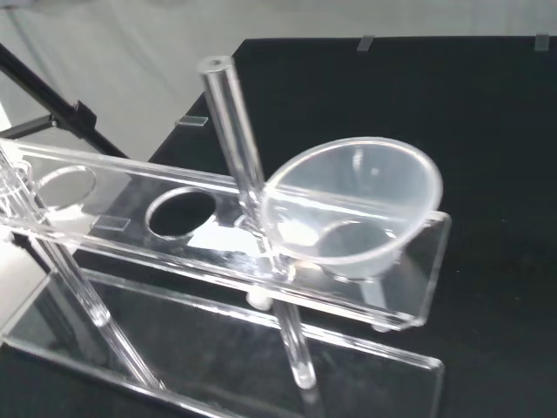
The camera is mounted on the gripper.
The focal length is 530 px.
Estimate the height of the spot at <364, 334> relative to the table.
About 0.0 centimetres
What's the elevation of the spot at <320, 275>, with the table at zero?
About 17.9 centimetres
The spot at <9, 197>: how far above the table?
About 18.2 centimetres
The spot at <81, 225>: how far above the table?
About 17.4 centimetres
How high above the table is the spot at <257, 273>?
About 17.8 centimetres
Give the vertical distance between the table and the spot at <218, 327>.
About 0.0 centimetres
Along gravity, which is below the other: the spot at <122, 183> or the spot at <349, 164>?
The spot at <122, 183>
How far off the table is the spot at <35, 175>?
About 17.9 centimetres
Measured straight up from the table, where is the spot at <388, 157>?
About 21.4 centimetres
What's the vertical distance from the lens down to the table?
About 39.1 centimetres
